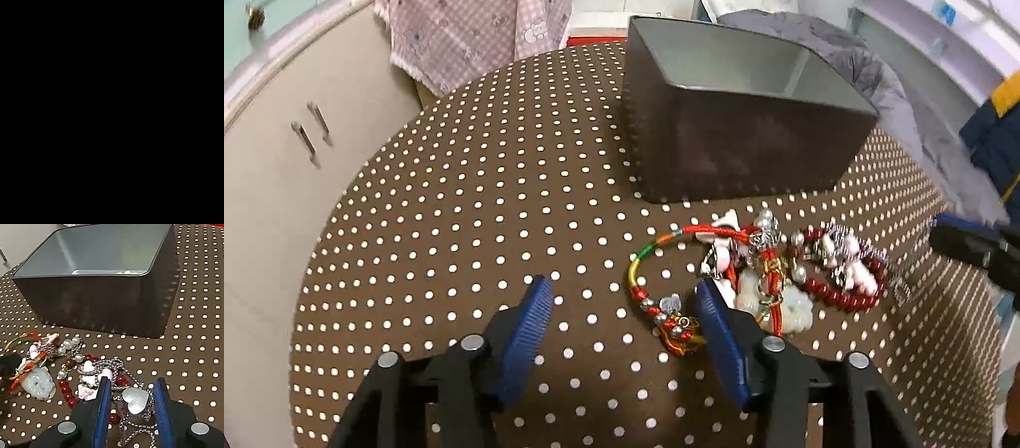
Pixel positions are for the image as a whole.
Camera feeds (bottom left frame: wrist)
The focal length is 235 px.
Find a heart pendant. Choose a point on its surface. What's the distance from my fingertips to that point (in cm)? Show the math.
Where the fingertips would meet: pixel (133, 391), depth ≈ 12.9 cm
Heart pendant: pixel (136, 400), depth ≈ 12.7 cm
Forward = object depth - fingertip depth = 12.7 - 12.9 = -0.2 cm
Right of the fingertips ≈ 0.2 cm
Down from the fingertips ≈ 0.4 cm
Distance = √(forward² + right² + down²) = √((-0.2)² + 0.2² + 0.4²) = 0.5 cm
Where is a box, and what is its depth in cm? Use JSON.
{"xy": [102, 280], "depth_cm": 16.9}
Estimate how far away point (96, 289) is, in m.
0.179
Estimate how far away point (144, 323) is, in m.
0.193
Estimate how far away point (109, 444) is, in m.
0.151
